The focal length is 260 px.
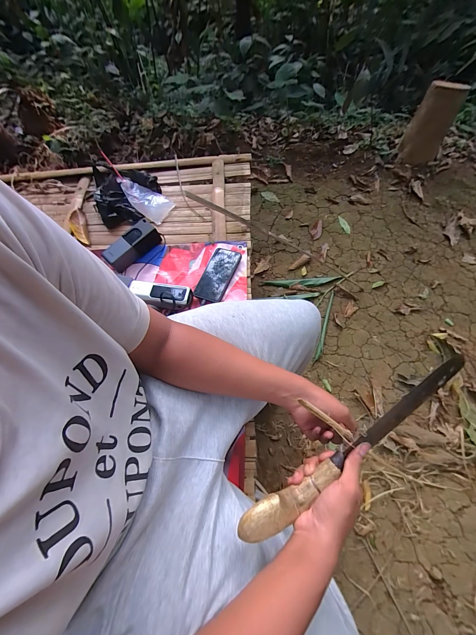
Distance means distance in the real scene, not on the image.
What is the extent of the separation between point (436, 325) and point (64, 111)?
8.497ft

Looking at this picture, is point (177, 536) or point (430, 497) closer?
point (177, 536)

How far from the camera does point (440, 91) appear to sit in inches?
48.69

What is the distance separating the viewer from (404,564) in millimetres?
765

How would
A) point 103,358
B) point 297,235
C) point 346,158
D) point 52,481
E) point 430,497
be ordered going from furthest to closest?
point 346,158 > point 297,235 > point 430,497 > point 103,358 > point 52,481

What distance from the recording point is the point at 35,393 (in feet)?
0.708

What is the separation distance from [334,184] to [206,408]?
146.6cm

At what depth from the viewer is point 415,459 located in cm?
87.3

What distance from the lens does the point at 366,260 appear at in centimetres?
122.0

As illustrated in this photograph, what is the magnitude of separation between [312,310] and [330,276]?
0.696 meters

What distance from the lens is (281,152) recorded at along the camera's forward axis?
152.4 centimetres

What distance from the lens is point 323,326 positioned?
1.103 m

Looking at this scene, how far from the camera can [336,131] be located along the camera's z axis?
1538mm

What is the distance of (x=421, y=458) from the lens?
34.25 inches

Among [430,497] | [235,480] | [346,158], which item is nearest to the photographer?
[235,480]

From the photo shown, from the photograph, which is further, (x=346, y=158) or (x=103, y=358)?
(x=346, y=158)

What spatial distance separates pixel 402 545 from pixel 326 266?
102.3 cm

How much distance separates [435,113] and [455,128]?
0.441 m

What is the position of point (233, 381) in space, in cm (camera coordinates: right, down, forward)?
(-0.7, 9.9, 40.5)

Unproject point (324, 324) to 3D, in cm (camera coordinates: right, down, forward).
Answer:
(36.9, 3.0, 111.1)

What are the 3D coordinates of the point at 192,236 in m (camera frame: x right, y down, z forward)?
(-0.133, -0.238, 0.764)

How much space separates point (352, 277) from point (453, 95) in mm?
1009

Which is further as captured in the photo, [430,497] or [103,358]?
[430,497]
